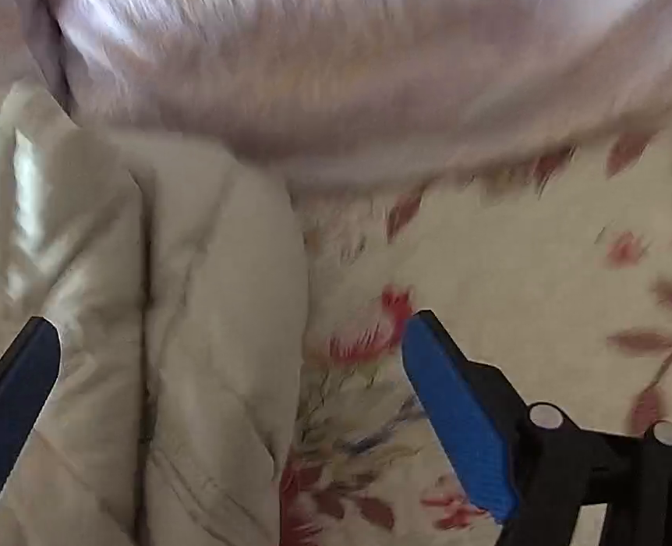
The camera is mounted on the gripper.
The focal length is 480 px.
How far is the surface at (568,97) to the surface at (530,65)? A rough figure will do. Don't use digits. three centimetres
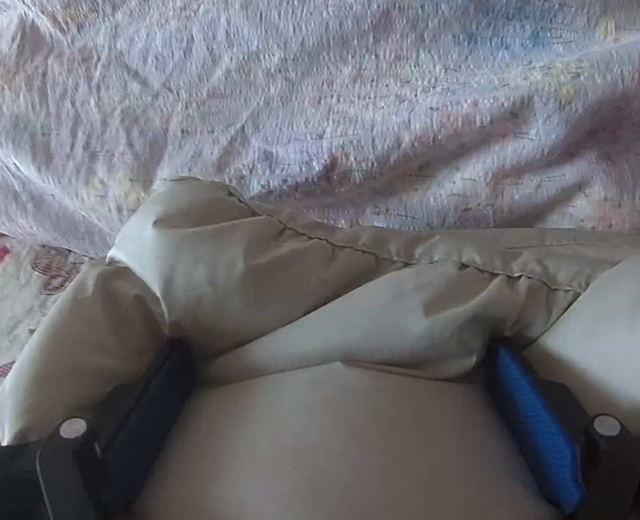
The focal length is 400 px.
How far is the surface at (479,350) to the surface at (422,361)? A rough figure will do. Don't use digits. two centimetres
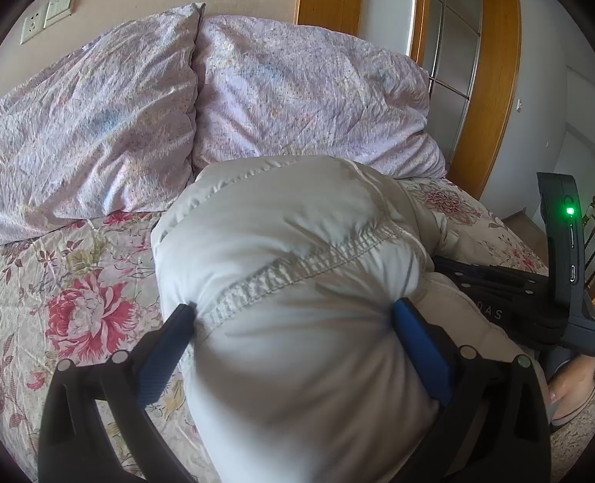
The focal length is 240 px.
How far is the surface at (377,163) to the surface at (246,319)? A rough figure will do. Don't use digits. forty centimetres
